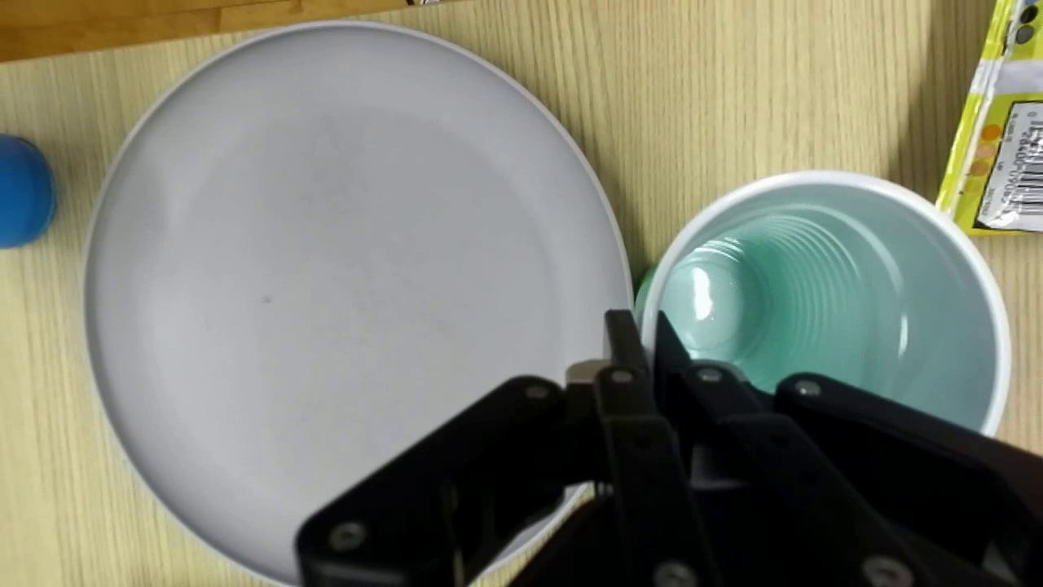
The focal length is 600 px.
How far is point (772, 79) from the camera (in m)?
0.251
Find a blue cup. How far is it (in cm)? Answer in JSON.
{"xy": [24, 191], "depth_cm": 28.5}
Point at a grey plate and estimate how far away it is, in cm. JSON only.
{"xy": [349, 268], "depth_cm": 28.2}
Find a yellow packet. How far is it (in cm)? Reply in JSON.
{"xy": [999, 164], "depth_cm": 21.1}
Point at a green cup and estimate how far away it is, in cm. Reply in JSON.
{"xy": [847, 285], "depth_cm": 20.3}
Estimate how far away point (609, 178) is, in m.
0.264
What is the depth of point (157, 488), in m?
0.296
